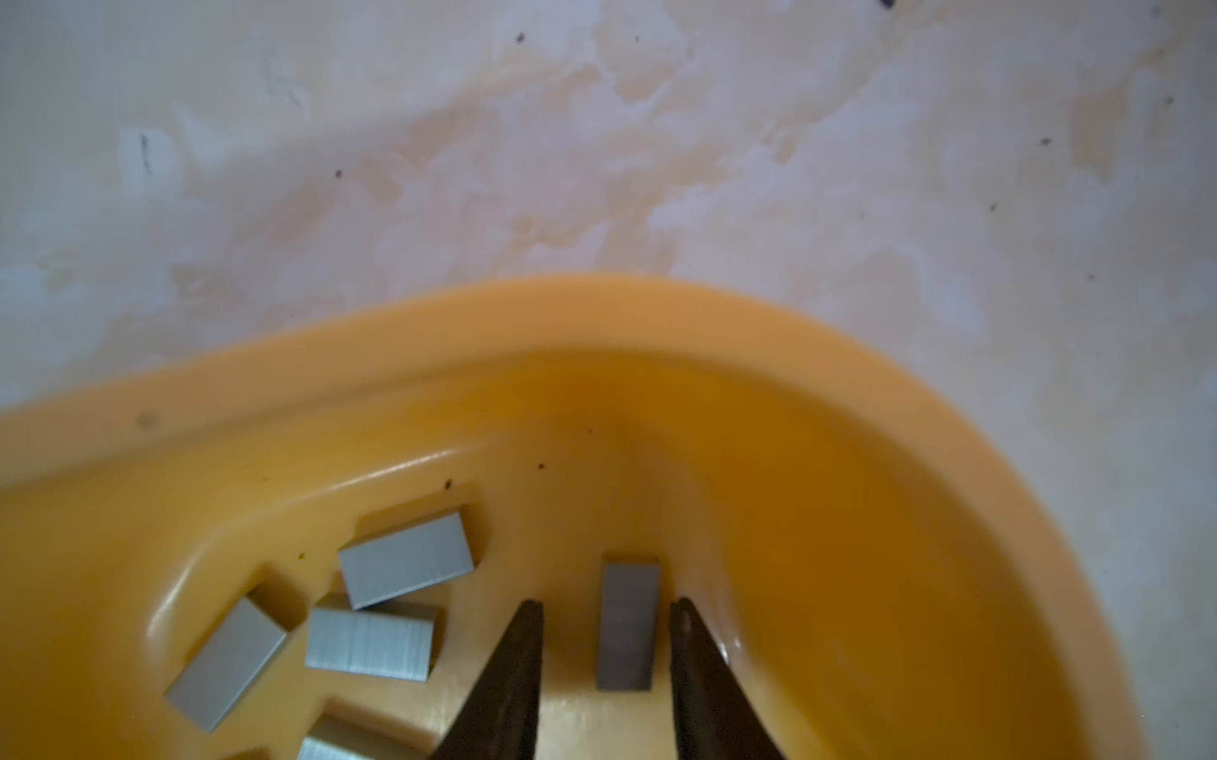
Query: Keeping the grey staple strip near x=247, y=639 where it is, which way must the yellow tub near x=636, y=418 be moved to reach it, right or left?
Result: left
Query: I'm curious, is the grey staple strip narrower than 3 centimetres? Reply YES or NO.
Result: YES
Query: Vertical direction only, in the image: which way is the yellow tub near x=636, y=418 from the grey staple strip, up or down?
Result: up
